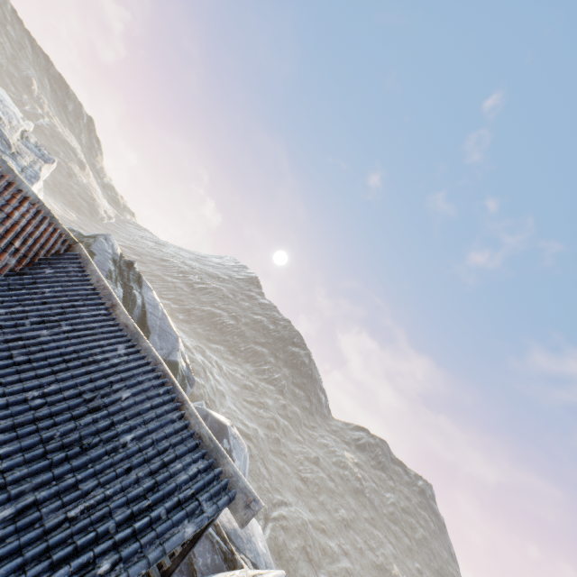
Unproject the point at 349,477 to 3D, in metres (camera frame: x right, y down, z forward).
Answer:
(15.29, 47.46, 72.50)

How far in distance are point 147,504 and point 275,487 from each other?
48.8 meters

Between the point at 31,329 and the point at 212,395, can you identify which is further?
the point at 212,395

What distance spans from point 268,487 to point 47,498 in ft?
149

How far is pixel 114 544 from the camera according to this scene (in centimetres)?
328

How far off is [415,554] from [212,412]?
7721 cm

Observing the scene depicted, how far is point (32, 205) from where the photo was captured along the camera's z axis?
657 centimetres

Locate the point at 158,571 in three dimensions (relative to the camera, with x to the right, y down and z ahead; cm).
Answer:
(-228, 495, 505)

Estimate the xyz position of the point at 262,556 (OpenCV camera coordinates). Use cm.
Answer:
(-165, 1718, 1848)

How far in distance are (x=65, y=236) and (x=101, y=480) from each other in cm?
631

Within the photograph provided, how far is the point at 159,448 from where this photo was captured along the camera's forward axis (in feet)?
14.3

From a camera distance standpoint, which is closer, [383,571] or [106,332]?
[106,332]

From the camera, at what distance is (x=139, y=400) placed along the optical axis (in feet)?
15.9

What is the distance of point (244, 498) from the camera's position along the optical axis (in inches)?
168

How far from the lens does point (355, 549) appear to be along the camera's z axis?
162 ft

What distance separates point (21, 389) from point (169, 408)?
6.85ft

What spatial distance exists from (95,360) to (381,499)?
97.0 metres

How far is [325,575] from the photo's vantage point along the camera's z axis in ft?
120

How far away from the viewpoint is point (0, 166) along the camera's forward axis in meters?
5.89

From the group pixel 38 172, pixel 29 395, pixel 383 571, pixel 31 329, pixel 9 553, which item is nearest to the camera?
pixel 9 553

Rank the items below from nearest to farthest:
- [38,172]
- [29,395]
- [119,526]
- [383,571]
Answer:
[119,526] < [29,395] < [38,172] < [383,571]

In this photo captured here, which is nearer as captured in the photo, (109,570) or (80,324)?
(109,570)

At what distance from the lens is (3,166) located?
19.4ft
